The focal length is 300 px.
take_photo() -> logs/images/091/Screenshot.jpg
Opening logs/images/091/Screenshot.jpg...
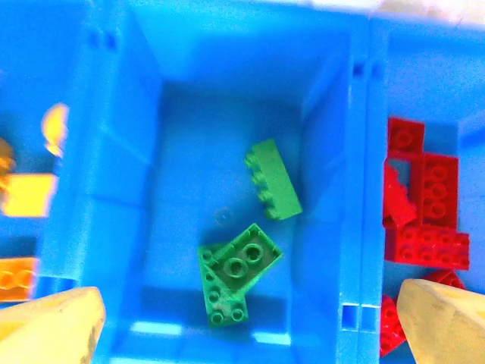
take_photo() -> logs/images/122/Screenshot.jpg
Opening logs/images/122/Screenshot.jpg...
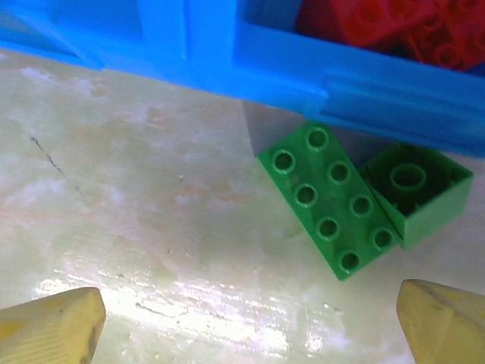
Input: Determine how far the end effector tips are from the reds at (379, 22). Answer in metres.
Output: 0.100
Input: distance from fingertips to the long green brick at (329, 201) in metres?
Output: 0.051
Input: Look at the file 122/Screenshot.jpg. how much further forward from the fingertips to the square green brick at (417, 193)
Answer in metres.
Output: 0.036
